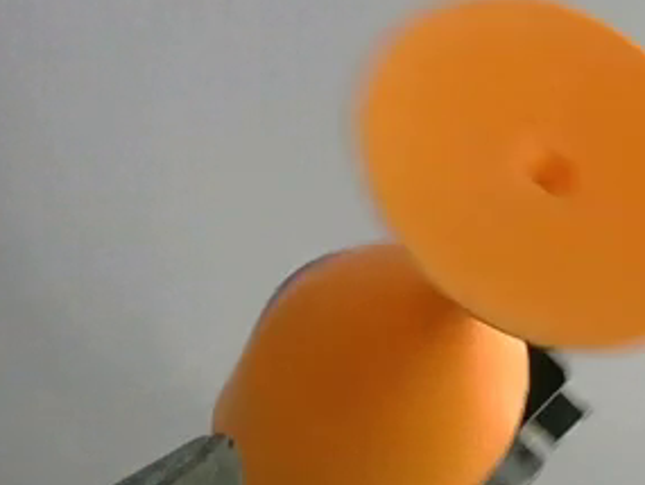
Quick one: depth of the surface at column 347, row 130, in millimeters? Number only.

888

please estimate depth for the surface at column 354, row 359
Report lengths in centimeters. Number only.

25.2

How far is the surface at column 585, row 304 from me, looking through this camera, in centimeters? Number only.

15.8

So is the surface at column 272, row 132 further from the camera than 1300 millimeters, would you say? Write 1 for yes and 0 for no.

0

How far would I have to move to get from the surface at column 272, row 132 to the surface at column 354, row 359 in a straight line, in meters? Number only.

0.654

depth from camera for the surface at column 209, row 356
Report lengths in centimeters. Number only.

89.9

